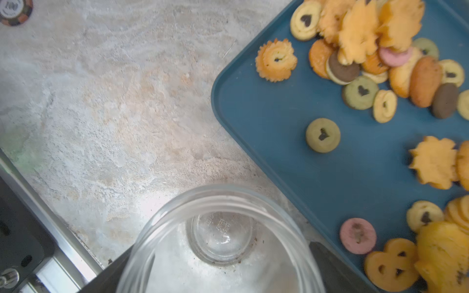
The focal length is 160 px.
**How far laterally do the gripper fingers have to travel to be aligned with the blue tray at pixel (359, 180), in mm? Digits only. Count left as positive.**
-128

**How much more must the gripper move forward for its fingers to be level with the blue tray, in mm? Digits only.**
72

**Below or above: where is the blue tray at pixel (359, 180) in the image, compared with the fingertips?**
above

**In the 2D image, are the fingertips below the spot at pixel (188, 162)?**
yes

